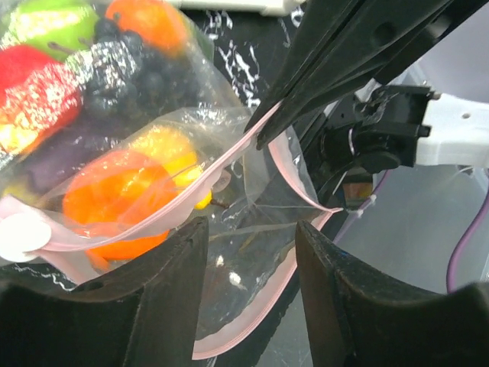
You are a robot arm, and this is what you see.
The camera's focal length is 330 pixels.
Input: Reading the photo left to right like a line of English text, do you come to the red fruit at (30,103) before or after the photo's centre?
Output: before
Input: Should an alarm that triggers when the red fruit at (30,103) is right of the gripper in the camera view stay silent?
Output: yes
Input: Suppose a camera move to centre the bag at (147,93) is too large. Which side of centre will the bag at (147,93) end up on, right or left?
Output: right
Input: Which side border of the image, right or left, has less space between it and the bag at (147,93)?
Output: left
